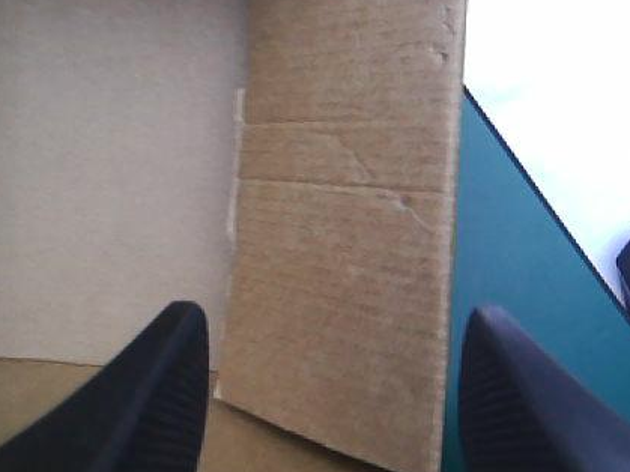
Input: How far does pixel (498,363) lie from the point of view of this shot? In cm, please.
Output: 10.2
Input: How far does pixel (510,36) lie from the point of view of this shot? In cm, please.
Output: 33.2
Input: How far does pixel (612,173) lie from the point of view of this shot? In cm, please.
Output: 33.2
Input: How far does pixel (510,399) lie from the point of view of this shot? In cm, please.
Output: 9.7
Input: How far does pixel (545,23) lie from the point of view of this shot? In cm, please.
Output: 33.2
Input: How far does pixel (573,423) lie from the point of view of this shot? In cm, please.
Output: 8.6
